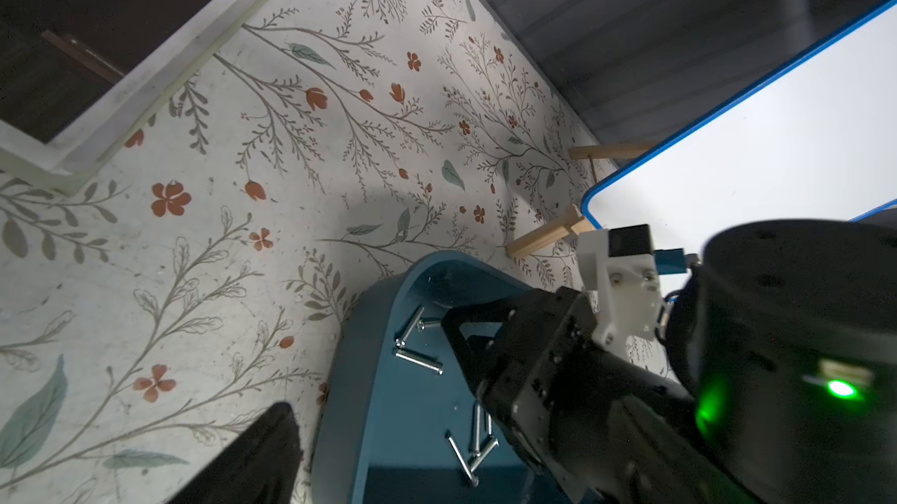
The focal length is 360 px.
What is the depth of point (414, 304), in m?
0.26
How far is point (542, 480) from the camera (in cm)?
30.7
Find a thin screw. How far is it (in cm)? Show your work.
Location: (449, 438)
Endpoints: (447, 431), (476, 486)
Size in pixels = sqrt((476 - 447)^2 + (486 - 431)^2) = 62 px
Physical size ≈ 4.5 cm
Depth = focal length * physical size / size in pixels = 360 * 4.5 / 62 = 26.1 cm
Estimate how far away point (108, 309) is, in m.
0.15
